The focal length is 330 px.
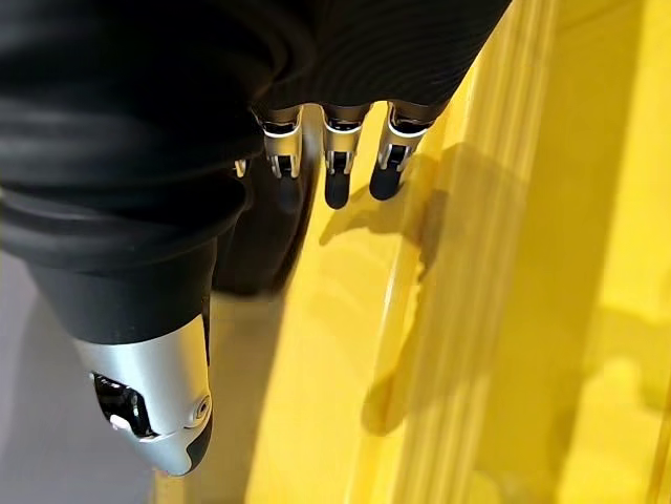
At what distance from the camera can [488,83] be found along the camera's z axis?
128 mm

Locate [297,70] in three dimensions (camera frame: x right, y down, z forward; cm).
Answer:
(-0.4, -3.9, 6.5)

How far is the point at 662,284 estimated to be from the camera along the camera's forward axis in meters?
0.166

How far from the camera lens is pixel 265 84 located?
0.192 feet

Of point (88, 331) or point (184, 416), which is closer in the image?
point (88, 331)

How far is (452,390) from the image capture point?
12.9 cm

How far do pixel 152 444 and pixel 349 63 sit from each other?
101 mm

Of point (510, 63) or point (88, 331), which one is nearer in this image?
point (88, 331)

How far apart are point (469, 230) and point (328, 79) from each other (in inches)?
3.27

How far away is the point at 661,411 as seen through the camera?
0.523 ft

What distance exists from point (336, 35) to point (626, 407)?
224 mm

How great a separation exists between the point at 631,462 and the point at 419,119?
0.669ft

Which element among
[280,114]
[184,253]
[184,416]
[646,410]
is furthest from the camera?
[646,410]

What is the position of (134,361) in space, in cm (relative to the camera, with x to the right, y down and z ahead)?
(-3.8, 1.9, 6.9)

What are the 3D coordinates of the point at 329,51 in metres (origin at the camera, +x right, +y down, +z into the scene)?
(0.002, -0.043, 0.066)

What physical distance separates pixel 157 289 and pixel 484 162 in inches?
4.98

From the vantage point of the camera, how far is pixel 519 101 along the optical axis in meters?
0.137

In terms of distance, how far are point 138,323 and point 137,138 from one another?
0.035m

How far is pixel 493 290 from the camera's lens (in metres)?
0.136

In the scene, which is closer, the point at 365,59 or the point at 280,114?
the point at 365,59

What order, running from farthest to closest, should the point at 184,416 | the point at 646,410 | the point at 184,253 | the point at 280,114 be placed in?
1. the point at 646,410
2. the point at 280,114
3. the point at 184,416
4. the point at 184,253

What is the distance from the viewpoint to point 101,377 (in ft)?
0.235

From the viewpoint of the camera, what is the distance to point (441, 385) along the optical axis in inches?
4.96
